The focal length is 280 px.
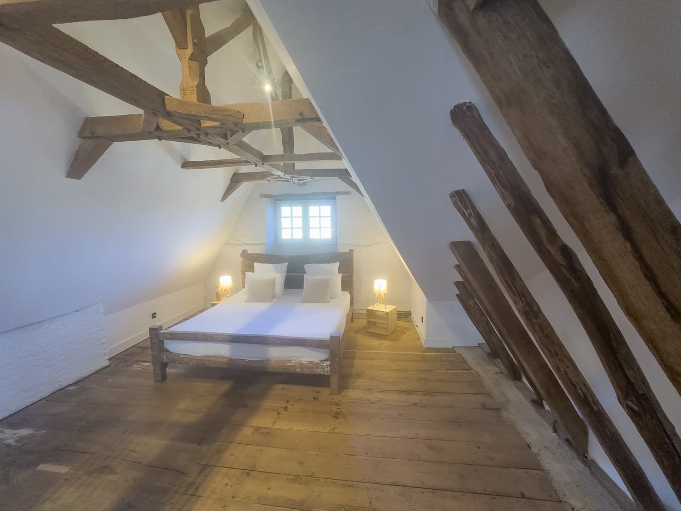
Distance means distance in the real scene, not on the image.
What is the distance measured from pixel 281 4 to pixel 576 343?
2370 mm

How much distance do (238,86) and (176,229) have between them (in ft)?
5.95

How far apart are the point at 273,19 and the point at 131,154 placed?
77.8 inches

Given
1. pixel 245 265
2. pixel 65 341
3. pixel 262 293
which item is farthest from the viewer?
pixel 245 265

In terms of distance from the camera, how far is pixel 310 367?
2.51 metres

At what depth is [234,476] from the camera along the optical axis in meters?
1.73

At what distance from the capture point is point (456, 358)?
10.5 ft

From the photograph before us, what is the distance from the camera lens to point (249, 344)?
2582mm

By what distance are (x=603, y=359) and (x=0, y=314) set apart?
3.82 meters

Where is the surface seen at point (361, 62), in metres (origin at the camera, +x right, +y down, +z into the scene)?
(0.08, -0.77, 1.12)

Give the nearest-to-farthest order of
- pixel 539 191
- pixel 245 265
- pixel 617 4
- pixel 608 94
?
pixel 617 4 < pixel 608 94 < pixel 539 191 < pixel 245 265

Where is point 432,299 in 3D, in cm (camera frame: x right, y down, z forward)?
(112, 54, 341)

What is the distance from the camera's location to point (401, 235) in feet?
7.45

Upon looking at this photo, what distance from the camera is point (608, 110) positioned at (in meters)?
0.85

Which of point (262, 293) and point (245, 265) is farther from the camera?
point (245, 265)

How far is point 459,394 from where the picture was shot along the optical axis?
2504 millimetres

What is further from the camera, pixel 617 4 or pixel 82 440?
pixel 82 440

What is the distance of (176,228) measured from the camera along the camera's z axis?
11.3ft

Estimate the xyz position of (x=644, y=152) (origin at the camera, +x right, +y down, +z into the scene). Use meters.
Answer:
(0.92, -0.31, 0.85)

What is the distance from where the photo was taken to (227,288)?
14.7 ft

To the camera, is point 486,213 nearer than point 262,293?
Yes

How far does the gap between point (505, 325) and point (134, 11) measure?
7.72 feet

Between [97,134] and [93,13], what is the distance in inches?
53.8
